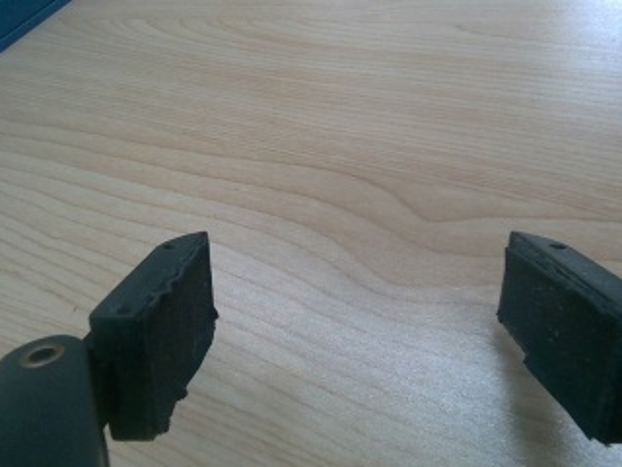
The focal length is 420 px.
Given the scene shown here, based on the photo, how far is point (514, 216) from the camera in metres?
0.13

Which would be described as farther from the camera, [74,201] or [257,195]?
[74,201]

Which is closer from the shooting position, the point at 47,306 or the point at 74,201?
the point at 47,306

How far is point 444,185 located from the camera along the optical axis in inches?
5.49

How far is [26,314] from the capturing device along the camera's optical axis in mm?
152

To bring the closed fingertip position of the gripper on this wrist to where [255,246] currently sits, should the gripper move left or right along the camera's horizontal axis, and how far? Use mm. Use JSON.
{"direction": "left", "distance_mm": 30}

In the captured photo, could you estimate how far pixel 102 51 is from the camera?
0.27 m

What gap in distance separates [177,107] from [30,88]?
4.93 inches

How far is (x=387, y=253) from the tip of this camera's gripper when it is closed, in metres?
0.02

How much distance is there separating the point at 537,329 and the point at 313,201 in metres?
0.09

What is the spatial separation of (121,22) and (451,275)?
0.945 feet

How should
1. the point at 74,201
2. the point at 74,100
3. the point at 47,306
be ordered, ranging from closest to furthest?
the point at 47,306 → the point at 74,201 → the point at 74,100

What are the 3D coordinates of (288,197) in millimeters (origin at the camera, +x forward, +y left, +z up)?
(154, 8, 13)

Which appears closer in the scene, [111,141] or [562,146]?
[562,146]

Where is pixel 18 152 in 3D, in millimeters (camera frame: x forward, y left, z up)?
(220, 151, 42)

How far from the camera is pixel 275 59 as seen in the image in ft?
0.70

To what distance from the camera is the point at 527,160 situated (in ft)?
0.45

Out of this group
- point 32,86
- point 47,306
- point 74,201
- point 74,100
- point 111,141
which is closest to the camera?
point 47,306

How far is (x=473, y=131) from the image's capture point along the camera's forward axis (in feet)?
0.49

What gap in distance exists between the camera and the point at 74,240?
168 millimetres

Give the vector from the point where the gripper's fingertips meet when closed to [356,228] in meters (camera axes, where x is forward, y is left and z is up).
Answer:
(0.026, -0.004, 0.008)

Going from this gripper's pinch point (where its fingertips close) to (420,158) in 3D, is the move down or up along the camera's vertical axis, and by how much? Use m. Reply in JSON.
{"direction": "up", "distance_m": 0.033}

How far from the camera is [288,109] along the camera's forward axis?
0.18 meters

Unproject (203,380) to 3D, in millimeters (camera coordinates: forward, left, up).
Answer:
(120, 30, -41)

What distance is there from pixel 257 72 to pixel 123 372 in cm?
17.6

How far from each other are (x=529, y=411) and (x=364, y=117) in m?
0.12
